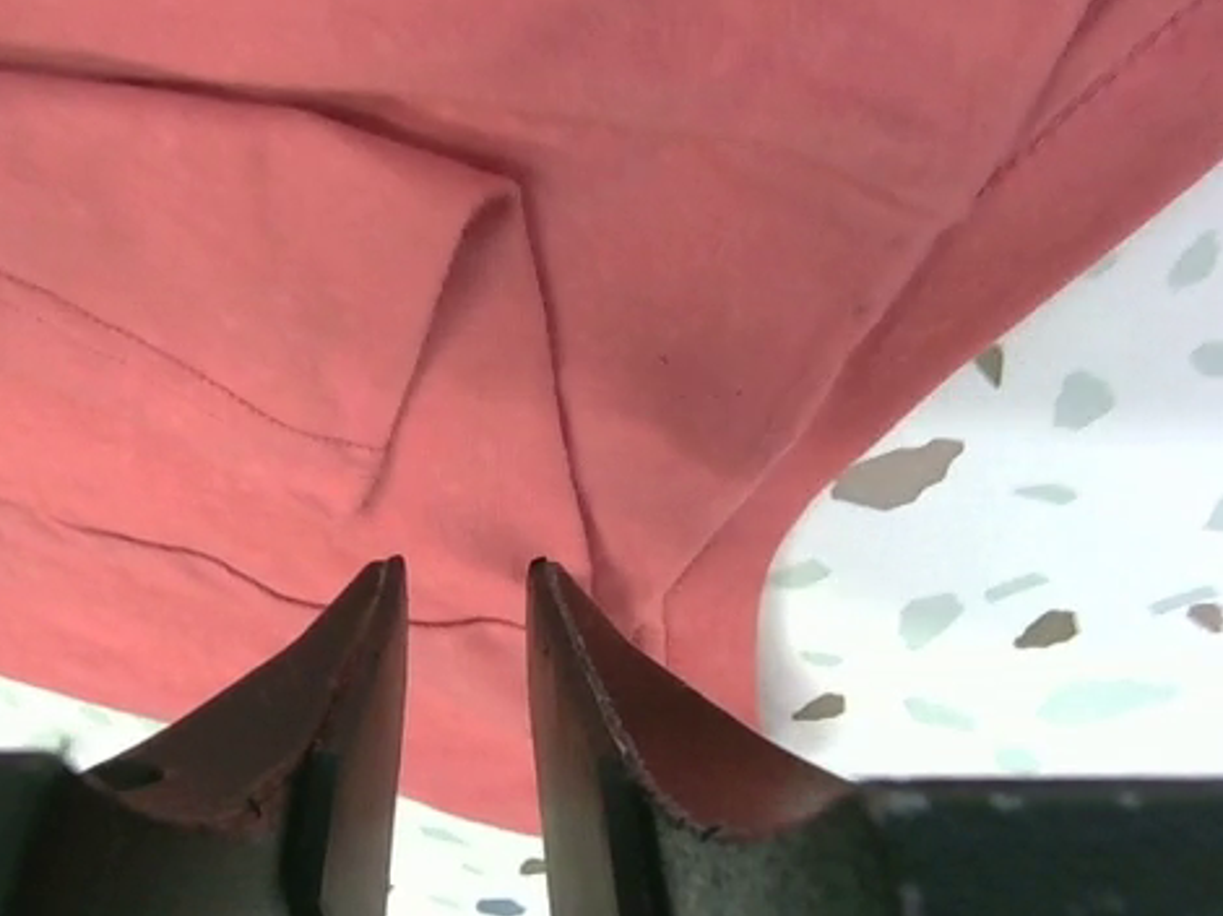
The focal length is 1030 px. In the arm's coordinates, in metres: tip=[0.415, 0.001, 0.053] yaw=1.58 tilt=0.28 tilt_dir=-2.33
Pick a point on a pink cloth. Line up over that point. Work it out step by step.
Pink cloth: at (167, 217)
Going straight down, the gripper lands at: (507, 428)
Error right in the picture ≈ -0.054 m
Error up in the picture ≈ 0.035 m
Picture right, in the arm's axes = (cos(yaw), sin(yaw)) = (cos(1.58), sin(1.58)) = (-0.009, 1.000)
Picture up, in the arm's axes = (-sin(yaw), cos(yaw)) = (-1.000, -0.009)
Move = error right × picture right + error up × picture up = -0.054 × (-0.009, 1.000) + 0.035 × (-1.000, -0.009) = (-0.035, -0.054) m
Target = tip + move = (0.415, 0.001) + (-0.035, -0.054) = (0.380, -0.053) m
Length of the move = √((-0.035)² + (-0.054)²) = 0.064 m
Lined up already (within 0.02 m)? 0.064 ≥ 0.02, so no
